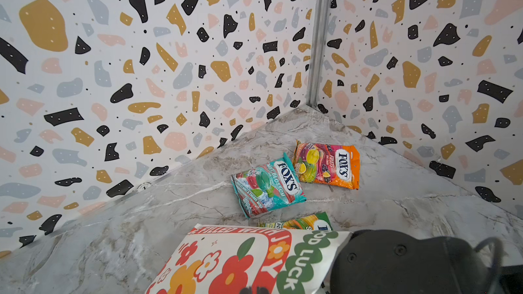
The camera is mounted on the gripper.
Edge to edge, the teal packet @ (266, 186) spans 14.3 centimeters.
The direct distance between the orange packet @ (325, 163) and the teal packet @ (266, 186) works out to 15.7 centimeters.
The orange packet @ (325, 163) has a depth from the camera of 52.5 centimeters.
Lengthwise, the orange packet @ (325, 163) comes in at around 16.1 centimeters.
